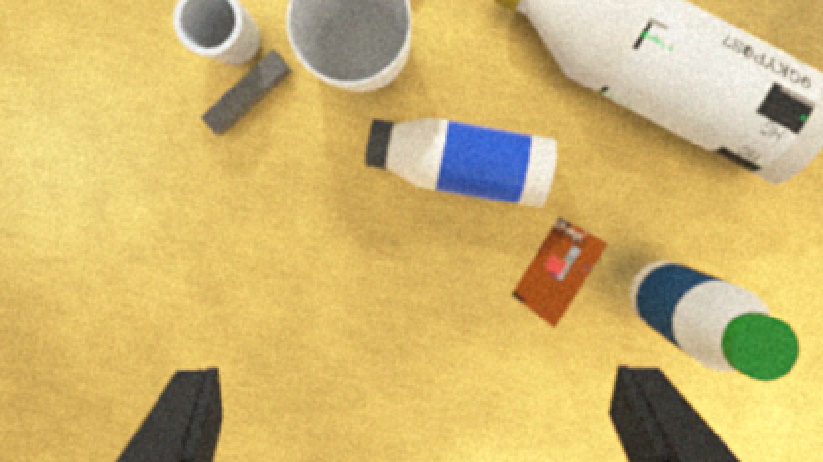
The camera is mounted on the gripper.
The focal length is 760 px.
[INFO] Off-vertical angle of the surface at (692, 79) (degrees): 72
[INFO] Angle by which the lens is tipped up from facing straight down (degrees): 5
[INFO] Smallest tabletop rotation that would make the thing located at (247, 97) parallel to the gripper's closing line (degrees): 42
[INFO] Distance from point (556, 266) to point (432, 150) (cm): 11
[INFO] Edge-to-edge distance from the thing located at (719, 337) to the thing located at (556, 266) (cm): 4
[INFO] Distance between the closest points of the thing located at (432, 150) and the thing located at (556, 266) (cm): 2
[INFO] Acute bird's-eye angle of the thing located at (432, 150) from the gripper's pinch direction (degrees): 10
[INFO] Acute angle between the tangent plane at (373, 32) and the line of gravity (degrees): 90
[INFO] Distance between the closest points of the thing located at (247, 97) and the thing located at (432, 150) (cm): 6
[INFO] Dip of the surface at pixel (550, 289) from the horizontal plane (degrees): 66
